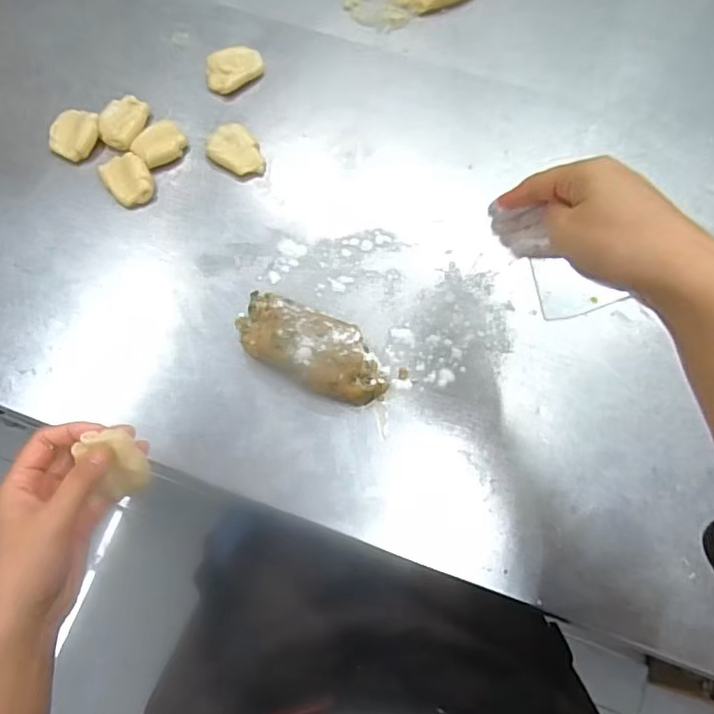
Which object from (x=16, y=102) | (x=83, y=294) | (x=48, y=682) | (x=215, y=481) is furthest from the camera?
(x=16, y=102)

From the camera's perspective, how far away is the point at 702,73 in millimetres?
589

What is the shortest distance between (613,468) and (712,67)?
39.8 centimetres

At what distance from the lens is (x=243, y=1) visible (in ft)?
1.887

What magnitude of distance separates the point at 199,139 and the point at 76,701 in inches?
19.15

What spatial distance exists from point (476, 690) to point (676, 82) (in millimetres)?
566

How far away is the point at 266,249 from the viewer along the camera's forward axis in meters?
0.480

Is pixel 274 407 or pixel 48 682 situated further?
pixel 274 407

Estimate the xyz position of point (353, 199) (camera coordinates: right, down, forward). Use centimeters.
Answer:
(-0.6, -13.6, 50.7)

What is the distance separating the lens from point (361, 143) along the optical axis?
0.526m

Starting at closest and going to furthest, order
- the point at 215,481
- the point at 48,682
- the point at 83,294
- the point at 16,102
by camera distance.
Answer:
the point at 48,682, the point at 215,481, the point at 83,294, the point at 16,102

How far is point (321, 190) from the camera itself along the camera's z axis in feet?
1.656

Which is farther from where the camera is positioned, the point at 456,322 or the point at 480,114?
the point at 480,114

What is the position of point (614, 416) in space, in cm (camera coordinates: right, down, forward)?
(19.6, 4.9, 46.4)

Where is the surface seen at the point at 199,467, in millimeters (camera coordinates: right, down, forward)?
(-122, 86, 411)

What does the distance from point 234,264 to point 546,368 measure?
0.268m

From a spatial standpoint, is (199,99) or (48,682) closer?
(48,682)

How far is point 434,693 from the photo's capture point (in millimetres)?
427

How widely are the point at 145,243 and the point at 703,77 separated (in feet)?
1.744

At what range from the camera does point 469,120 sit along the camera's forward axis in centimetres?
54.5

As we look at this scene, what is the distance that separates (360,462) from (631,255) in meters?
0.223

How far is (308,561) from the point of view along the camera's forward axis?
48.0 centimetres

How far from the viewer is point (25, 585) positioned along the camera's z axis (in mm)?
286
